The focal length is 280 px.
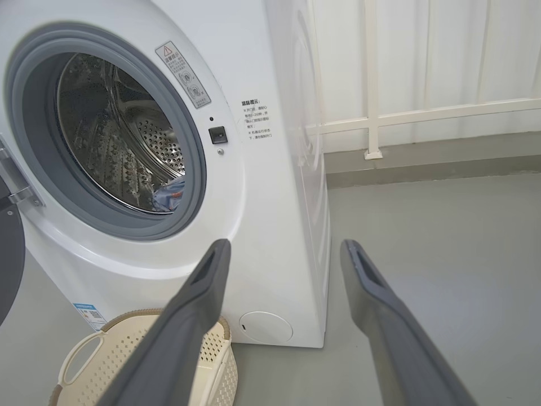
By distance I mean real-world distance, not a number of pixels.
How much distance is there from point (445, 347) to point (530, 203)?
60.8cm

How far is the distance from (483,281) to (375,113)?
0.607 metres

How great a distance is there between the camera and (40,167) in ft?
1.433

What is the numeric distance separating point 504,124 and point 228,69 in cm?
120.1

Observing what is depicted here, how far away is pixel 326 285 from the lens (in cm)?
57.6

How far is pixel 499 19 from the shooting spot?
808 millimetres

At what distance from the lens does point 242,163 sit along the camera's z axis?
36.1cm

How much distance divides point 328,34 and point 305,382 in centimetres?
97.2

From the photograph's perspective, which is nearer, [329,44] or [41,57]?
[41,57]

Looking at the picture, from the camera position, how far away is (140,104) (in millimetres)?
663

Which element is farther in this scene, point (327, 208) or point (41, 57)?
point (327, 208)

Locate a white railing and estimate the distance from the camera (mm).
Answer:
[479, 107], 912 mm

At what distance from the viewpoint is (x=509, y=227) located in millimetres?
703

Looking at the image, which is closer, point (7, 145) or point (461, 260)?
point (7, 145)

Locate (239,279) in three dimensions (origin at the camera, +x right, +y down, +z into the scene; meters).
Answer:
(-0.049, 0.124, 0.446)

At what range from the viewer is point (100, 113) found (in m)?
0.618

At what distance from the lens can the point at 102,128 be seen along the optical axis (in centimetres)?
62.0

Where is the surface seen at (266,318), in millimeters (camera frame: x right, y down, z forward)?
(-7, 202, 482)
